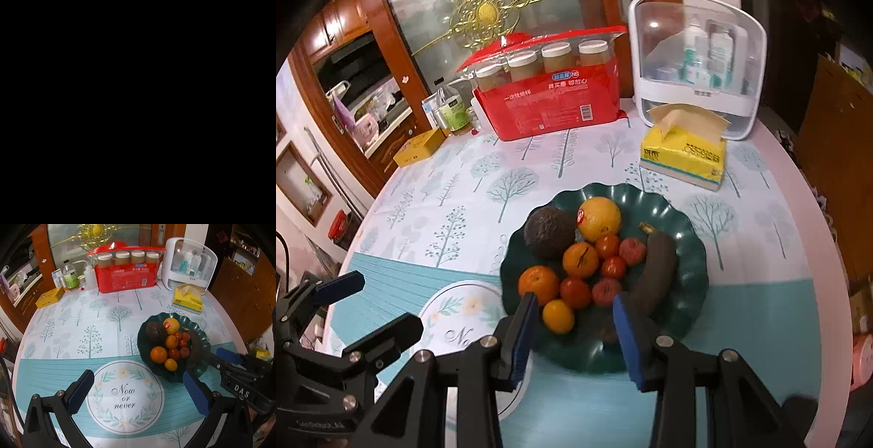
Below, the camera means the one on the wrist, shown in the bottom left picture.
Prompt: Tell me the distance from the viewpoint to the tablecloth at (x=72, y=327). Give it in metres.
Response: 0.334 m

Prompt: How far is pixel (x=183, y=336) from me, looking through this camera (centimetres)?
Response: 29.4 cm

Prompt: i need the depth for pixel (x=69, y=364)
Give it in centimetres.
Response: 26.2 cm

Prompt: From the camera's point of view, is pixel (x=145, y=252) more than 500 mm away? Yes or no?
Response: no

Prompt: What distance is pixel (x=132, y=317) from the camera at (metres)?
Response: 0.364 m

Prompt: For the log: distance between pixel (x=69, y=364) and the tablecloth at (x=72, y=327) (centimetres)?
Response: 14.6 cm

